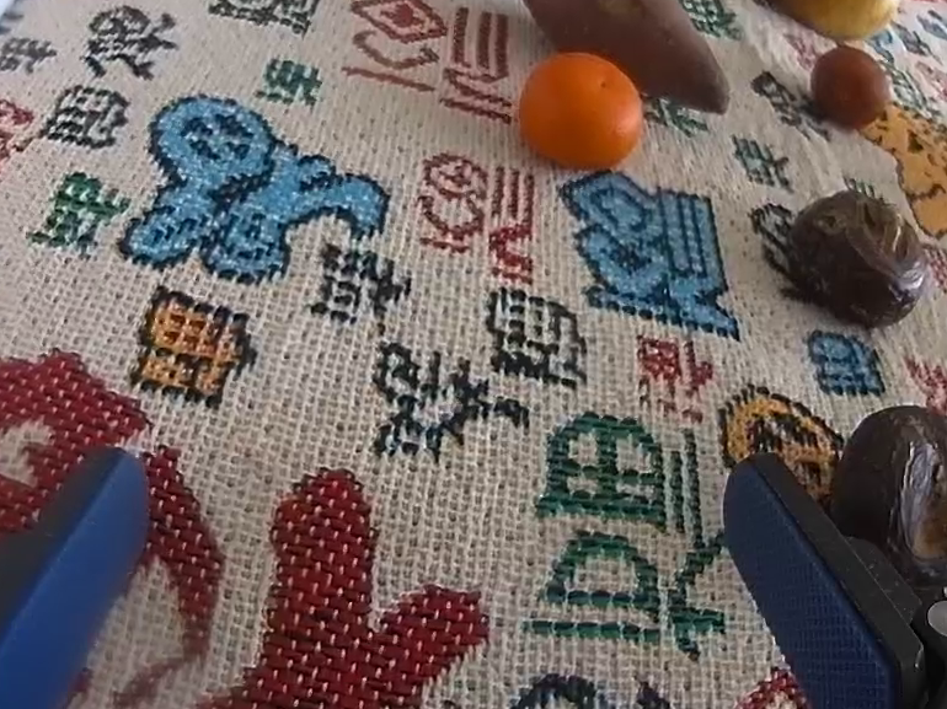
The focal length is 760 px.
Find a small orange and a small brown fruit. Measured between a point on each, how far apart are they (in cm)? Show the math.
Small orange: at (581, 111), depth: about 18.1 cm
Small brown fruit: at (847, 84), depth: about 23.8 cm
Offset across the image: about 11.5 cm
Depth offset = 23.8 - 18.1 = 5.7 cm
Total distance = sqrt(offset across the image^2 + depth offset^2) = sqrt(11.5^2 + 5.7^2) = 12.8 cm
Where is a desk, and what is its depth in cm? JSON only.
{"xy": [317, 121], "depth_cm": 18.6}
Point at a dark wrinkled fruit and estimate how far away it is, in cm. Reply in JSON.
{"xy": [910, 510], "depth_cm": 11.2}
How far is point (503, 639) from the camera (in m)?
0.110
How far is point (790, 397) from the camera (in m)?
0.155
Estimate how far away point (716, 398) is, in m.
0.151
